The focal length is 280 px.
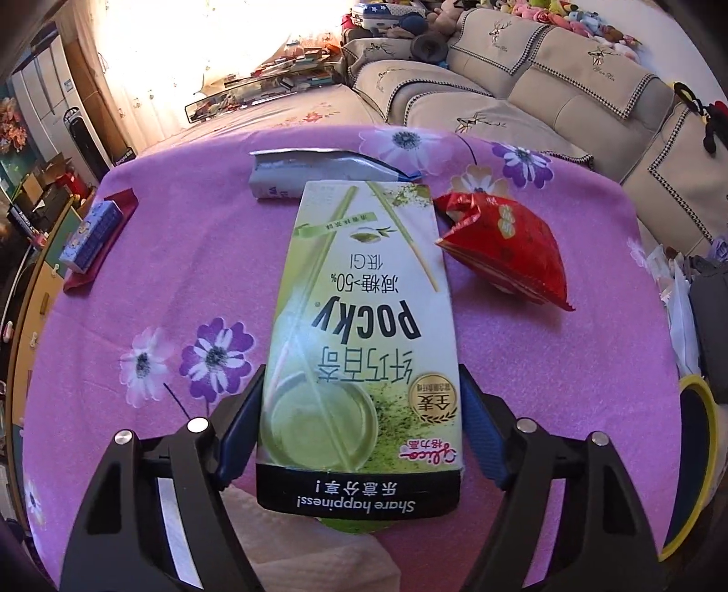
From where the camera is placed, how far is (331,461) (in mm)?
87

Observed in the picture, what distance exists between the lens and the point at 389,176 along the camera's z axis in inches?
6.85

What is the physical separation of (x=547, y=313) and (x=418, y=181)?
0.125 m

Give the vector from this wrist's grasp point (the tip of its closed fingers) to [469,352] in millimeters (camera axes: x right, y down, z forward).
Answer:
(53, -9, 2)

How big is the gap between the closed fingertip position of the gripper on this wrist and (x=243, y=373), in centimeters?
6.1

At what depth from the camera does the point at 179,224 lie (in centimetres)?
18.6

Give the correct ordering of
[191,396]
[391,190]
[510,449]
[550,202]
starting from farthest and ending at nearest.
[550,202] > [391,190] > [191,396] > [510,449]

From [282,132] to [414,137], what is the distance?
11.3cm

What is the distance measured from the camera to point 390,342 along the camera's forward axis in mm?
111

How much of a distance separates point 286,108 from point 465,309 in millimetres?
1972

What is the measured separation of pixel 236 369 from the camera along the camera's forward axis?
13.1 cm

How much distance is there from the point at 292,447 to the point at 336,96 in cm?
208.1

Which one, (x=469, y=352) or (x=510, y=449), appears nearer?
(x=510, y=449)

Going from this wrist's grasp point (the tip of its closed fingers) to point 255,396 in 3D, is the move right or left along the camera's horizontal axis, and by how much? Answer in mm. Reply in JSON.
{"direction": "left", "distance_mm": 40}

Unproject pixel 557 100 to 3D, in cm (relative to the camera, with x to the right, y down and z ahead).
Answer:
(83.9, -84.3, 74.3)

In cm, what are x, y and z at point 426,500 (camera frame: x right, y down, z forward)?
(2.3, 7.2, 7.9)

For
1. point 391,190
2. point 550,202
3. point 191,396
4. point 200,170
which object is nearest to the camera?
point 191,396

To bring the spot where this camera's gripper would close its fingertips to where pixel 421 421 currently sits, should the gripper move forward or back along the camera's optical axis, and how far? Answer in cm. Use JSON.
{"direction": "back", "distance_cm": 3.5}

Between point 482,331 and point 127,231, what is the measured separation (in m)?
0.307

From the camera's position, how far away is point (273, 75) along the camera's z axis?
1.578 m

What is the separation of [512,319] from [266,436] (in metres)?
0.134

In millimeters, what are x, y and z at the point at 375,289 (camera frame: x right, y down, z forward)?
(6, -4, 123)

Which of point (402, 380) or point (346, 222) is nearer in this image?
point (402, 380)

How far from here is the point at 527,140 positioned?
2.205 feet

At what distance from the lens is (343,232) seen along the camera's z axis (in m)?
0.141

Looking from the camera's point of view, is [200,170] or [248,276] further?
[200,170]

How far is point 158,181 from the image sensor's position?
0.212m
